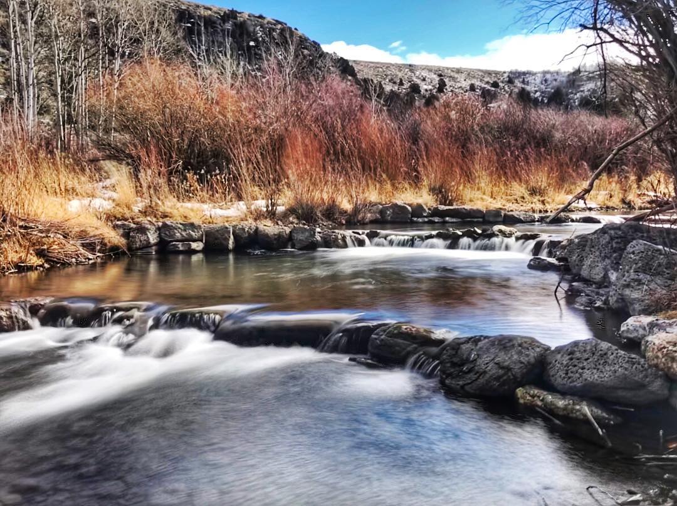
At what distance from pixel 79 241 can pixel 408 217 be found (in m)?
5.15

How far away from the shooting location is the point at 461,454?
229 centimetres

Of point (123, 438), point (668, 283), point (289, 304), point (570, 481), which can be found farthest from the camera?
point (289, 304)

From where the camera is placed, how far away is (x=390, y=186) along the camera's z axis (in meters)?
10.5

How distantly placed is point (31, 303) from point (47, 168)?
3664 millimetres

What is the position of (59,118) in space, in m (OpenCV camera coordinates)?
(-6.03, -2.92, 12.32)

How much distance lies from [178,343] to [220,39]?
2637 centimetres

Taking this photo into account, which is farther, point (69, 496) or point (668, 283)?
point (668, 283)

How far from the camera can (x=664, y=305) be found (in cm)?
339

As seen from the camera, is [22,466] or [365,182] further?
[365,182]

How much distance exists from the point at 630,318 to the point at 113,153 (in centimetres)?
917

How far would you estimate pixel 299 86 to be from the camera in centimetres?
1165

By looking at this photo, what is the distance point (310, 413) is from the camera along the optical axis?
8.96ft

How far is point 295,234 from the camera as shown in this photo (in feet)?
24.8

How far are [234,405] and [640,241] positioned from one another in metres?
2.87

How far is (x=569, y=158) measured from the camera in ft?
40.1

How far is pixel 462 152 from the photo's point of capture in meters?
11.0

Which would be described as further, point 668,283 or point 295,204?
point 295,204

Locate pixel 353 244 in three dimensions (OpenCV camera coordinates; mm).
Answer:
(205, -109, 7590)

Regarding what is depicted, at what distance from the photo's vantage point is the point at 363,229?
27.7 feet

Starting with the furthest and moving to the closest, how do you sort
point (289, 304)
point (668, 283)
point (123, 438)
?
point (289, 304) > point (668, 283) > point (123, 438)

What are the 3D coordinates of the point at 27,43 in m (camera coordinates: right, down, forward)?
(-8.50, -5.72, 15.54)

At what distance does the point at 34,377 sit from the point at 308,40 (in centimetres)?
3012
